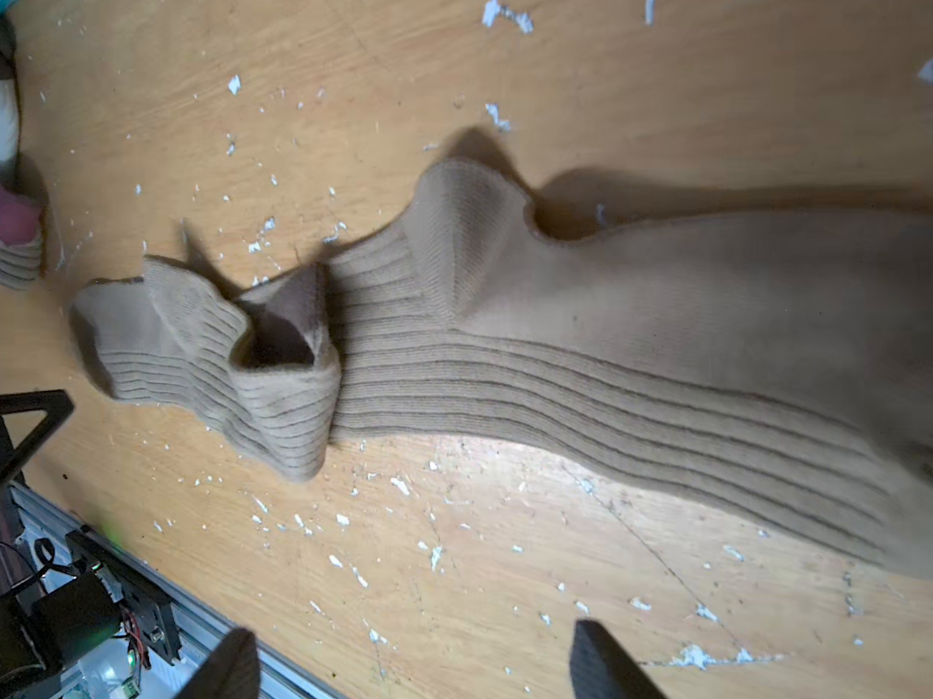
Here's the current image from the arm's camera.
1. Are you pointing at the plain tan sock located at (828, 372) closely enough that the miss is under 0.044 meters? (yes/no)
no
2. The plain tan sock located at (828, 372) — how far ahead of the fingertips along the approach axis? Answer in meters. Tell me briefly.
Around 0.042 meters to go.
